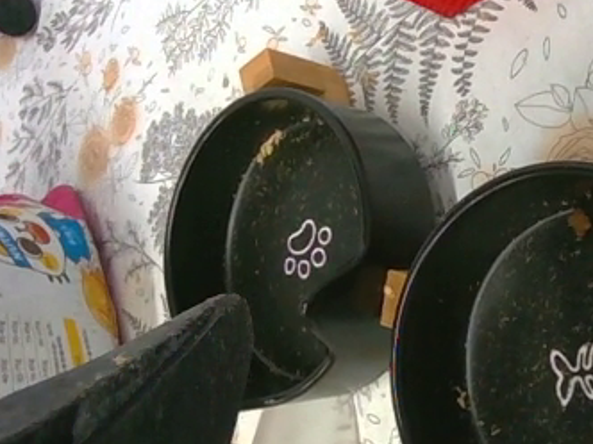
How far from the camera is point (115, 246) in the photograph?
518mm

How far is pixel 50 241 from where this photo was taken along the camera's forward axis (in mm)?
463

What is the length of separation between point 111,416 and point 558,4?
9.56 inches

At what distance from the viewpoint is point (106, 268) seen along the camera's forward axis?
525 mm

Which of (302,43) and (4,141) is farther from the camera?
(4,141)

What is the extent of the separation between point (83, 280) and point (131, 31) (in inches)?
6.53

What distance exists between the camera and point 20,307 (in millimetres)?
423

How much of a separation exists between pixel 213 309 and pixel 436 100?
0.689 ft

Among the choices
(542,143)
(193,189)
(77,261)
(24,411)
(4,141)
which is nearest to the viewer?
(24,411)

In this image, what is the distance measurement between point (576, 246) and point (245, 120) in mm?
164

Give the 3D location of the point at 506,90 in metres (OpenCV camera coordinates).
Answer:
(0.083, -0.053, 0.298)

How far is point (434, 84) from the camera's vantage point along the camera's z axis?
32.7cm

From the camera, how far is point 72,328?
1.462 ft

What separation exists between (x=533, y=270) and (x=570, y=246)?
0.016m

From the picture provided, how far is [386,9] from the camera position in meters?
0.352

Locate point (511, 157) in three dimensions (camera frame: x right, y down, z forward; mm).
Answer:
(84, -25, 294)

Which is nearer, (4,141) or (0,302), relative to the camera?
(0,302)

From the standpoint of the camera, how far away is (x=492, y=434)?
10.26 inches

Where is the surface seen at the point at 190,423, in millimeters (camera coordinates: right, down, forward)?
(-16, 31, 126)

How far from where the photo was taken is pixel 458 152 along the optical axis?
314 mm

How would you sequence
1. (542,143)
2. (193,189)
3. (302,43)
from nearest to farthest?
(542,143), (193,189), (302,43)

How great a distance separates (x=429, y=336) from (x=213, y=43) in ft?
0.830

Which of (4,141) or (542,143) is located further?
(4,141)
